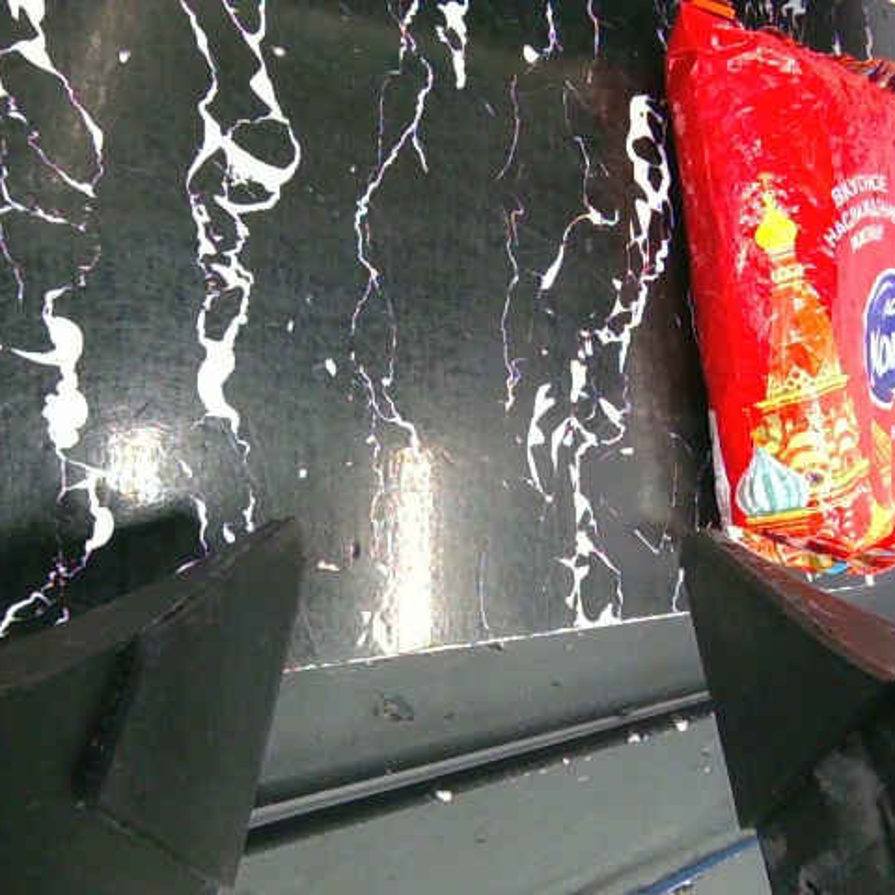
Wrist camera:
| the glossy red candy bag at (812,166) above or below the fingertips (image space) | Above. |
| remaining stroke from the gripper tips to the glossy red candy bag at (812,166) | 17 cm. |
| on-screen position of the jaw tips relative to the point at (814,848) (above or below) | Above. |
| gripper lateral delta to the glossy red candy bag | Right 11 cm. |
